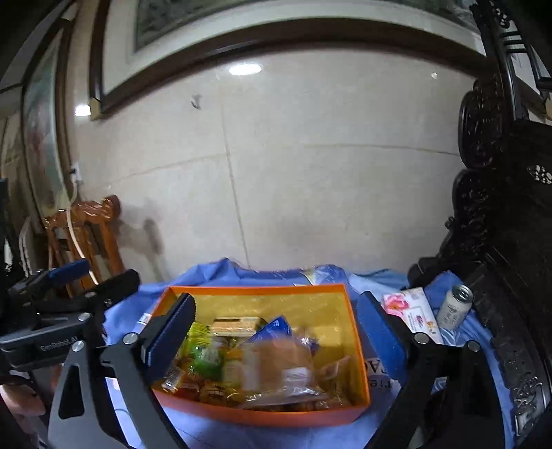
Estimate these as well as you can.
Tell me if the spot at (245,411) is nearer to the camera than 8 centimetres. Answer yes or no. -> No
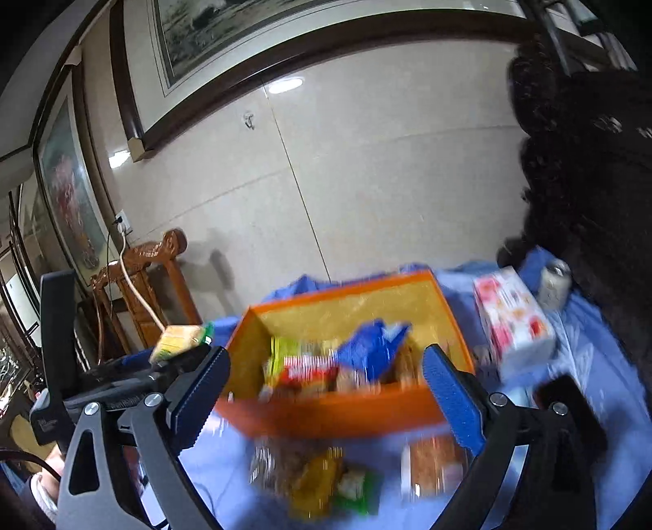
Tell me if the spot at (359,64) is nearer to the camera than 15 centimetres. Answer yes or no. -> No
